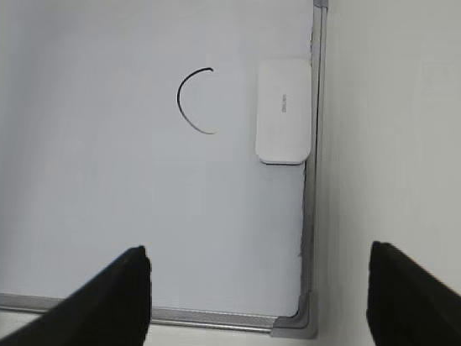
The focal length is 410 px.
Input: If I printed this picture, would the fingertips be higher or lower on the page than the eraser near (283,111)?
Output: lower
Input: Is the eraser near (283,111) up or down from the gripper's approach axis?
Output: down
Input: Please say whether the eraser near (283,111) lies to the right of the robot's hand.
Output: yes
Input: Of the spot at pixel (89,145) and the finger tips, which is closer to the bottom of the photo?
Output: the finger tips
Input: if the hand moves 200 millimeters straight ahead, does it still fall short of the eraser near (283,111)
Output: yes
